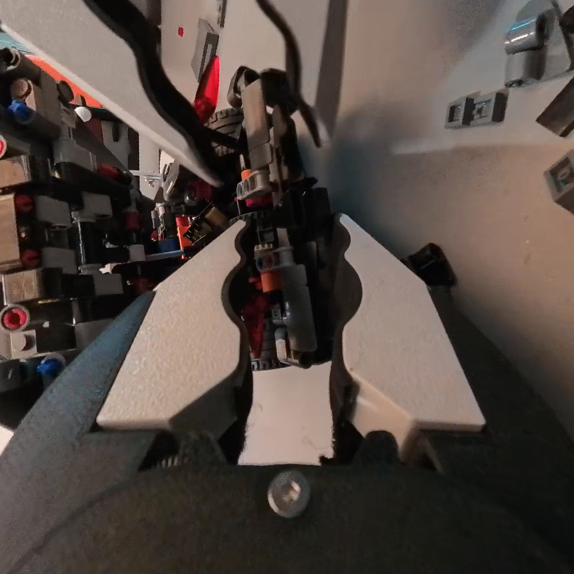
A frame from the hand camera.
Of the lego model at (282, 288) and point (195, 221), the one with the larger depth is point (195, 221).
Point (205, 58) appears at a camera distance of 0.267 metres.
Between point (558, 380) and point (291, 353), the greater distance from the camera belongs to point (291, 353).
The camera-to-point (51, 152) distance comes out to 0.118 metres.
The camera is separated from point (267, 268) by 0.142 metres.
